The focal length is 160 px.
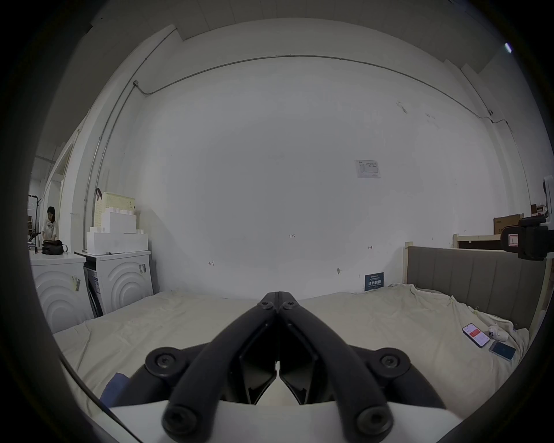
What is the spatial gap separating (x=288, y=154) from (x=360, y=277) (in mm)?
1111

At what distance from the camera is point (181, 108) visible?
4.435 feet

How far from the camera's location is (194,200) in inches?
48.98

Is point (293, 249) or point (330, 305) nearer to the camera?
point (330, 305)

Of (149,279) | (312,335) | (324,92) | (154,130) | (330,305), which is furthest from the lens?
(154,130)

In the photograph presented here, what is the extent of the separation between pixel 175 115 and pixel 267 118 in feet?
3.598

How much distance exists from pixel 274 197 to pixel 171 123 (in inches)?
58.16

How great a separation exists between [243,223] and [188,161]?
787 millimetres

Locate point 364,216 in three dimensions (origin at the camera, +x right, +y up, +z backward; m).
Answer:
(0.666, 0.042, -1.144)

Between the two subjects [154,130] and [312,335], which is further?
[154,130]

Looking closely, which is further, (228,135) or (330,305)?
(228,135)

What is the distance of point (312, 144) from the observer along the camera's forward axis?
121.3cm

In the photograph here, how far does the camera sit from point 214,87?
1344 millimetres

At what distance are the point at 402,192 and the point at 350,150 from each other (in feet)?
1.924

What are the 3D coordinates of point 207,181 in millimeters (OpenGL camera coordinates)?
(-574, 333, -1247)

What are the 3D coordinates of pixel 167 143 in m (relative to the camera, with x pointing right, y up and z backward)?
(-1.139, 0.821, -1.321)

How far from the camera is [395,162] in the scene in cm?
115.7

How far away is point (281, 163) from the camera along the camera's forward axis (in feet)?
3.989

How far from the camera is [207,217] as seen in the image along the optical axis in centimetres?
122.5

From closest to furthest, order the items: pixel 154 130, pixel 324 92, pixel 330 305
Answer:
pixel 330 305, pixel 324 92, pixel 154 130

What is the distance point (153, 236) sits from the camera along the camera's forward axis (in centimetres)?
125.4

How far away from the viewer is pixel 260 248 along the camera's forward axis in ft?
3.860

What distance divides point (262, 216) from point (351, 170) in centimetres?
79.3
